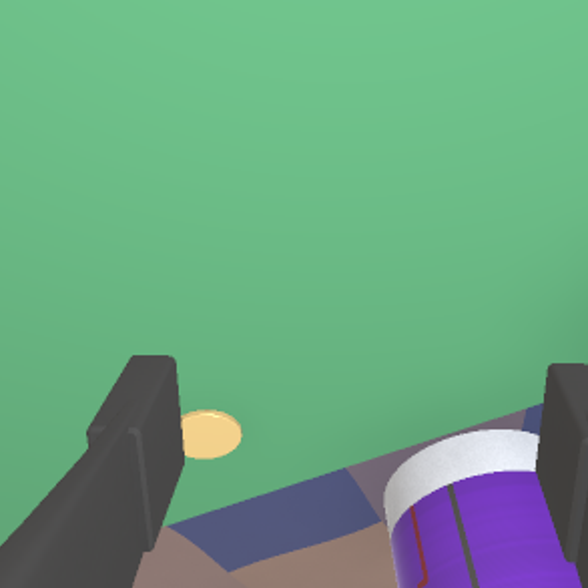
estimated depth of the coin at pixel (209, 434):
8 in
measured depth of the spot at pixel (328, 576):
11 in
point-to-point distance the coin at pixel (209, 434)–the spot at pixel (259, 187):
3 in
